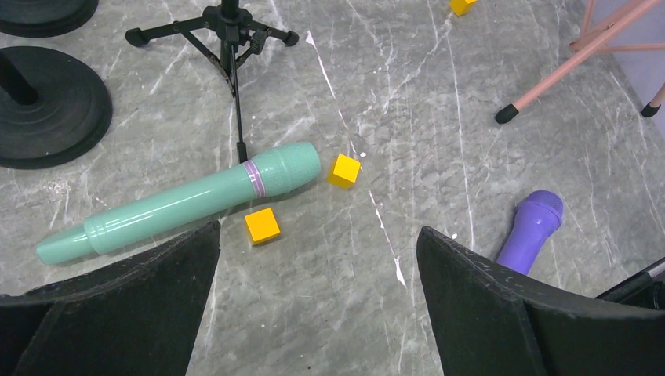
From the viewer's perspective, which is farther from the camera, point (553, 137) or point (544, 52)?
point (544, 52)

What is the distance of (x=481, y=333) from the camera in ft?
0.279

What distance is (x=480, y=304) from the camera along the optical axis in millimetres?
86

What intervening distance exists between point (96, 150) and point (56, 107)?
0.045m

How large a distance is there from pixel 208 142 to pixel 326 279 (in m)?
0.180

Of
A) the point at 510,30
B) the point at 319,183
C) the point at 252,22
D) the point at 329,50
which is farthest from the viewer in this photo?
the point at 510,30

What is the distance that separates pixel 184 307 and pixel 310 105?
1.016 feet

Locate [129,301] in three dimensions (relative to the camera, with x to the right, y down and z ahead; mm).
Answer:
(-50, 27, 82)

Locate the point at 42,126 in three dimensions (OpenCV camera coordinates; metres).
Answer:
(-0.243, -0.053, 0.281)

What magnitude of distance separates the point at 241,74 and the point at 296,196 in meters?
0.151

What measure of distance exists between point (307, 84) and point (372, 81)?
8.9 cm

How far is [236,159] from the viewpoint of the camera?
34.2 centimetres

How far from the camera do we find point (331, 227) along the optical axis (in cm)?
35.1

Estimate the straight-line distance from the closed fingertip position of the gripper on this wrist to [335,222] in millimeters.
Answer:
206

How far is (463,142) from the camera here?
17.53 inches

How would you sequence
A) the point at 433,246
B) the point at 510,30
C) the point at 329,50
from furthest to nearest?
1. the point at 510,30
2. the point at 329,50
3. the point at 433,246

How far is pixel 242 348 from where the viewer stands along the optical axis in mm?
291

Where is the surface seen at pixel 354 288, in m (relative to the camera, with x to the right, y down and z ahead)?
(0.023, 0.099, 0.339)

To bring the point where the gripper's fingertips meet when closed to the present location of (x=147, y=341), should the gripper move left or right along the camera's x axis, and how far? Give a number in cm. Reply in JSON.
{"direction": "left", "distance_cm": 4.4}

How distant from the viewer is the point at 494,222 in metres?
0.419

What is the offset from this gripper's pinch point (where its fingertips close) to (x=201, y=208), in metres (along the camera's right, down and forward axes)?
(-0.107, -0.001, 0.143)

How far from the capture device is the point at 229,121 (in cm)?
35.3

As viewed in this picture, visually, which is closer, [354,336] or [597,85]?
[354,336]

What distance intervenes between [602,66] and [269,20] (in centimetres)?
60.6

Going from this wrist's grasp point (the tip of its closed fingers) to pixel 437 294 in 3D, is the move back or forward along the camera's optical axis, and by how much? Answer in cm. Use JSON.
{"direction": "back", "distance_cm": 2.9}

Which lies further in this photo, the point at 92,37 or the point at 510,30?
the point at 510,30

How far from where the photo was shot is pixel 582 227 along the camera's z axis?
18.28 inches
